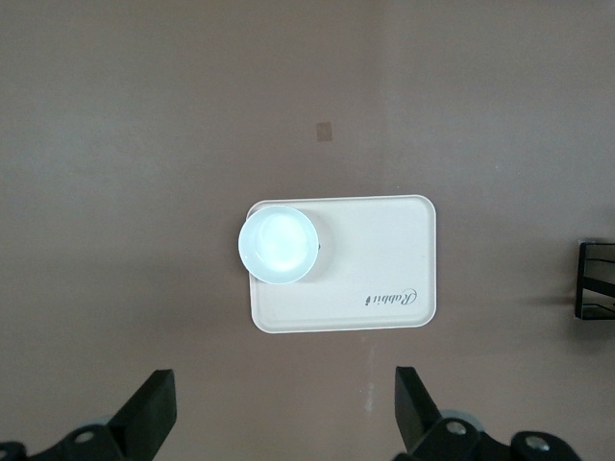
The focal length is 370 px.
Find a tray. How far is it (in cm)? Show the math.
Position in the image: (370, 280)
Edges: (340, 198), (345, 330)
Span in the image = √((345 - 340)² + (330 - 198)²) = 132 px
Actual span ≈ 21.9 cm
Distance from the camera = focal length × actual span / span in the image = 370 × 21.9 / 132 = 61.4 cm
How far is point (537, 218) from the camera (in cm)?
61.0
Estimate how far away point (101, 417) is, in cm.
63.2
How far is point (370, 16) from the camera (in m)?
0.574
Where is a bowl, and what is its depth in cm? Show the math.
Position in the image: (279, 237)
Edges: (238, 244), (318, 244)
Span in the image = 318 - 238 = 80 px
Actual span ≈ 12.1 cm
Distance from the camera = focal length × actual span / span in the image = 370 × 12.1 / 80 = 56.0 cm
